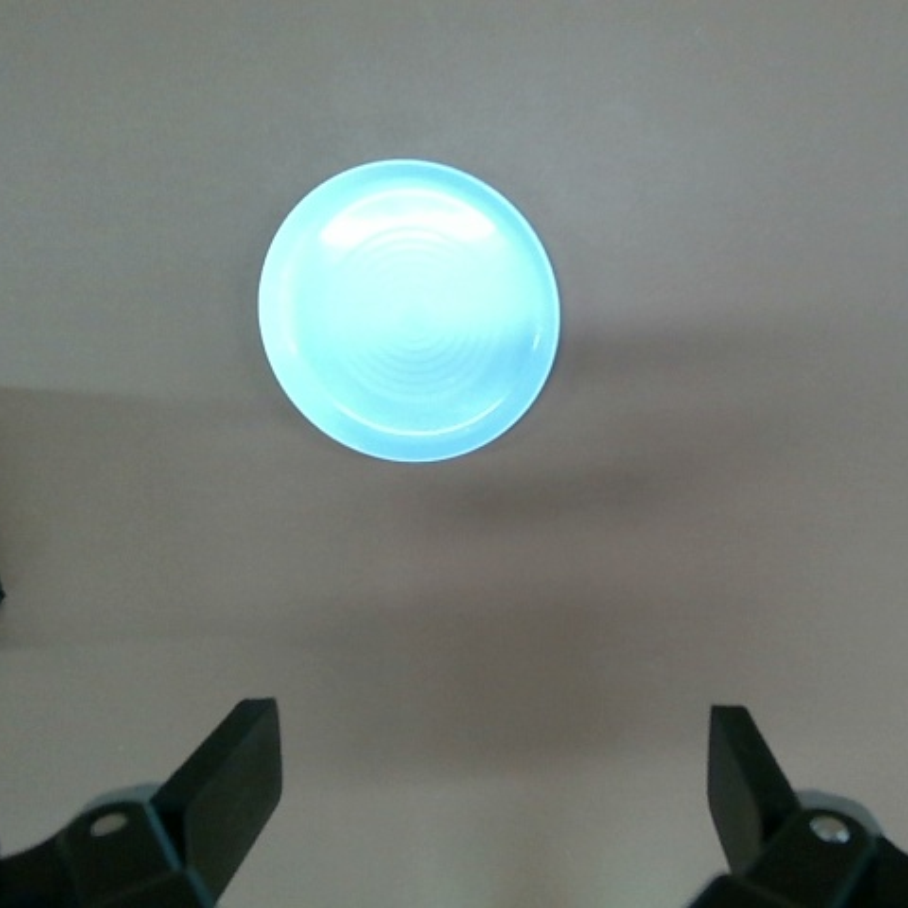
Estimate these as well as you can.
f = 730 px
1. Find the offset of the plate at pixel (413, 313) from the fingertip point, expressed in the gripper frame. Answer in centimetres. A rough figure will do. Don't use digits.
Left seven centimetres, then up twelve centimetres, then forward thirty-two centimetres.
